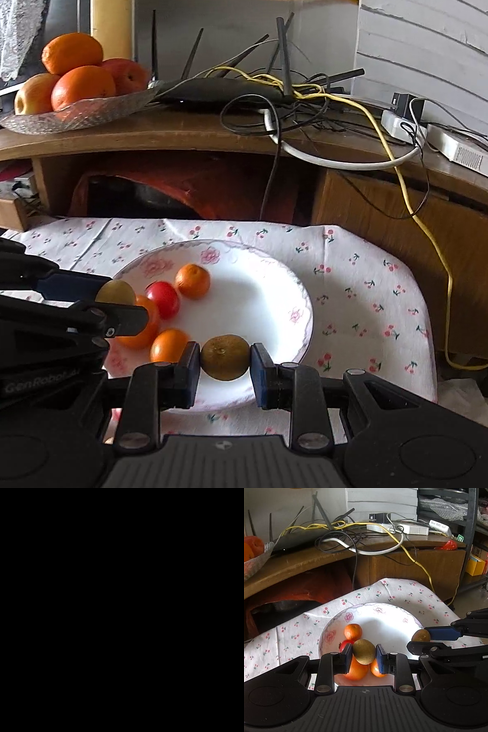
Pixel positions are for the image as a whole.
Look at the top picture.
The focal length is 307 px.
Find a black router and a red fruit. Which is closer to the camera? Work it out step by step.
Black router: pixel (221, 91), depth ≈ 38.0 cm
Red fruit: pixel (163, 298), depth ≈ 25.1 cm
Depths: 25.1 < 38.0
Answer: red fruit
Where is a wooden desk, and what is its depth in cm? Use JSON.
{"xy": [179, 132], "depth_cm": 29.9}
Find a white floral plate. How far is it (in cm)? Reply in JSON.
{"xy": [262, 298], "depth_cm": 27.8}
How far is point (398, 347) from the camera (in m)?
0.238
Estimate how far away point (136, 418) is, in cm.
6.5
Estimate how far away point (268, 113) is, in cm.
30.8
